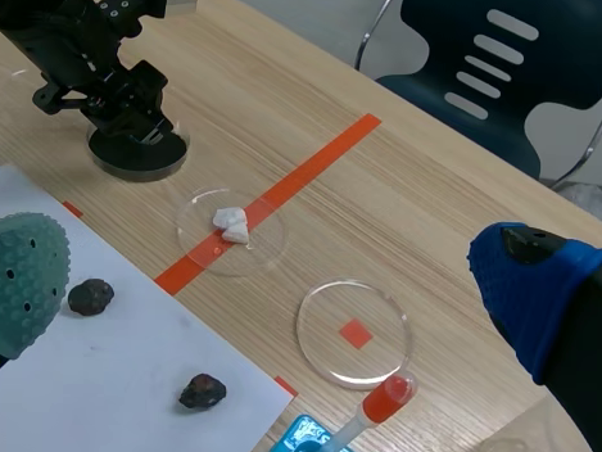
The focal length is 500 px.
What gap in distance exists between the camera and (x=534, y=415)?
0.29 meters

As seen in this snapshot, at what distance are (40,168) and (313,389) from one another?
0.29 metres

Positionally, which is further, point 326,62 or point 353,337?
point 326,62

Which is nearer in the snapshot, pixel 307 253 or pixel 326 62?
pixel 307 253

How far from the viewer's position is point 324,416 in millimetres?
342

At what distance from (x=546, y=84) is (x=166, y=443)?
41.49 inches

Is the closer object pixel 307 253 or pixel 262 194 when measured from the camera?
pixel 307 253

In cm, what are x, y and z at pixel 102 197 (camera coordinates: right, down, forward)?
(-16.3, -2.4, 41.7)

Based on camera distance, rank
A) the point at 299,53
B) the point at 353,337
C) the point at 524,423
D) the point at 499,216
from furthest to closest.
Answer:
the point at 299,53, the point at 499,216, the point at 353,337, the point at 524,423

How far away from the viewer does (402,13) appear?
1068 mm

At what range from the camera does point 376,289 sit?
0.42 m

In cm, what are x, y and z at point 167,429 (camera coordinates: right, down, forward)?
(-8.3, 12.7, 31.5)

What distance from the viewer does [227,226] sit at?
0.41 metres

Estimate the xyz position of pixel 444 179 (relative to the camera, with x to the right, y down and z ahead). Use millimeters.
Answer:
(154, -50, 534)

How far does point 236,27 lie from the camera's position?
2.062 feet

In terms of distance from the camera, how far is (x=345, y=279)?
42.0cm

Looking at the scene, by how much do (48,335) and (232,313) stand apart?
0.12m

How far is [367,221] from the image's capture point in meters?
0.47

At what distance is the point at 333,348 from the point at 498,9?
89.8 centimetres

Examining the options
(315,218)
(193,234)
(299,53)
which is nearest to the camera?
(193,234)

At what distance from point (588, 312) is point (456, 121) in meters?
1.15

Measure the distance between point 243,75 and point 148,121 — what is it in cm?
20.0

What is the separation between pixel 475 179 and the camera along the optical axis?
0.55 metres
